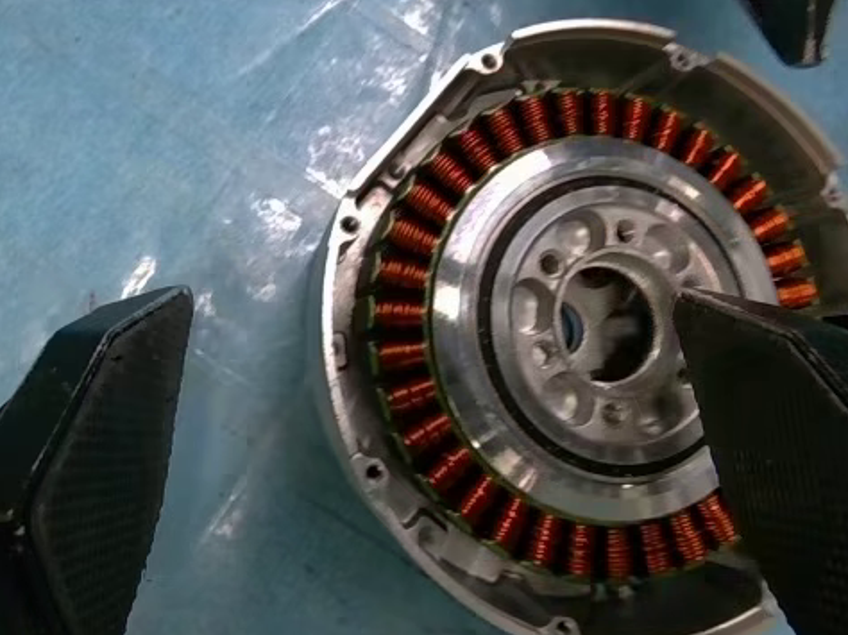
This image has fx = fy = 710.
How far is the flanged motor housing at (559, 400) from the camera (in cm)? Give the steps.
Physical size ≈ 9.2 cm
Edges: (476, 611), (696, 54)
Size in pixels = √((696 - 476)² + (611 - 54)²) = 599 px
Distance = focal length · physical size / size in pixels = 710 · 9.2 / 599 = 10.9 cm
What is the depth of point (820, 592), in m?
0.069
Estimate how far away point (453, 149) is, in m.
0.110
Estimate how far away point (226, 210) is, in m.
0.125
